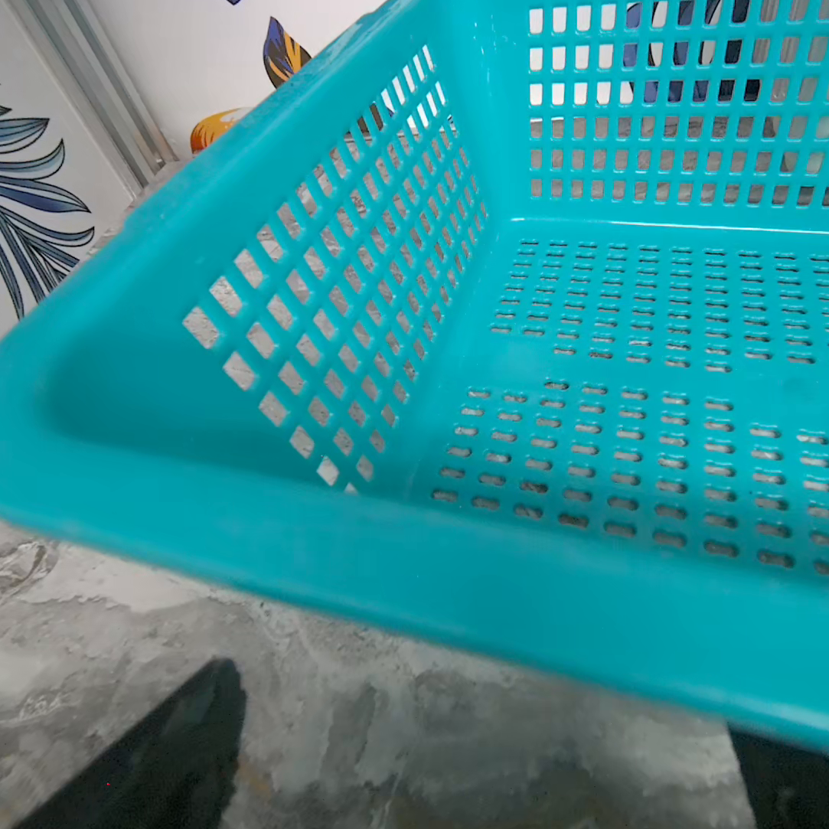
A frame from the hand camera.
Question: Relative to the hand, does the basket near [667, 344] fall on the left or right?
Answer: right

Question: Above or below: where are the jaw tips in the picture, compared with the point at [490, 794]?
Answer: above

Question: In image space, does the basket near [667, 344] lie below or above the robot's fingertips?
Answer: above

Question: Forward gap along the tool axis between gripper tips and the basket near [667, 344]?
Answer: 134 millimeters

